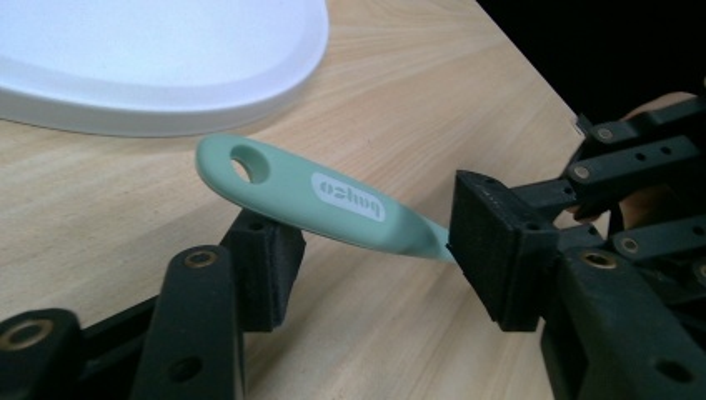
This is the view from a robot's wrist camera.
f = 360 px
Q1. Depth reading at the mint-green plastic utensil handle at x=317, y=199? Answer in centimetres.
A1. It's about 8.3 cm away.

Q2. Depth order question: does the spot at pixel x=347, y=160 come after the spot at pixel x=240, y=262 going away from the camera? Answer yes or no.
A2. yes

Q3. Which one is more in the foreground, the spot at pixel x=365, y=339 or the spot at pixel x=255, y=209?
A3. The closer one is the spot at pixel x=255, y=209.

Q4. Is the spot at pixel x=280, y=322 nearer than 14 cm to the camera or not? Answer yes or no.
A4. yes

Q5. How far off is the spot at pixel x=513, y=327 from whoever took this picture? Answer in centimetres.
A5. The depth is 8.3 cm.

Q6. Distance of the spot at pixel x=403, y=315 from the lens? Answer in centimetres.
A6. I'd estimate 14.0 cm.

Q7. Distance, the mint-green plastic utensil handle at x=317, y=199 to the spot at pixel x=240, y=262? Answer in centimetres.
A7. It comes to 2.2 cm.

